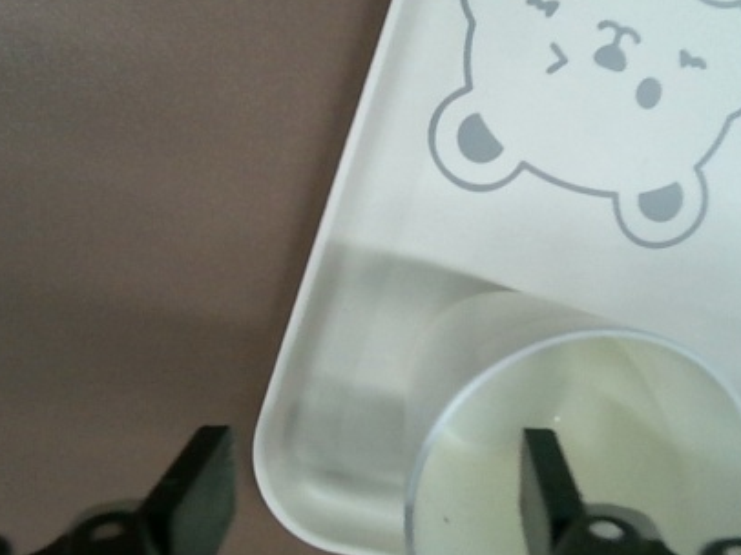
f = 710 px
How far away is the cup seen at (659, 440) from the hand's fingertips (inches)? Answer in JSON.

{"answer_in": 3.0}

What's the sideways correction so the jaws line up with the tray seen at (656, 112) (inches)? Answer in JSON. Count left as positive.

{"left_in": -3.3}

Forward distance along the approach axis, fingertips to the tray seen at (656, 112) (inches)? Answer in JSON.

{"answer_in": 2.6}

